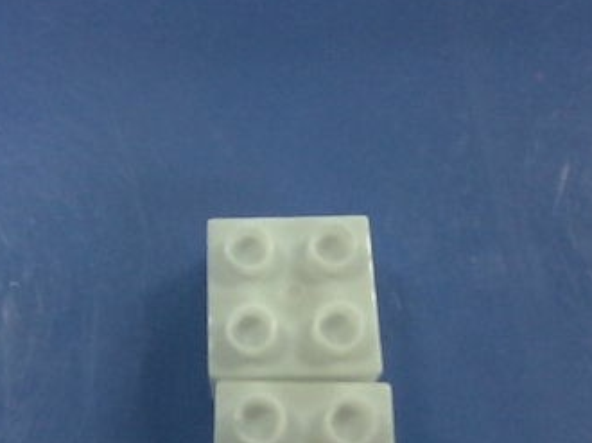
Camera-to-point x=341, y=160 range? 7.7 inches
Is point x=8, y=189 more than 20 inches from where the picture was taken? no
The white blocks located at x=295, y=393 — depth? 6.0 inches
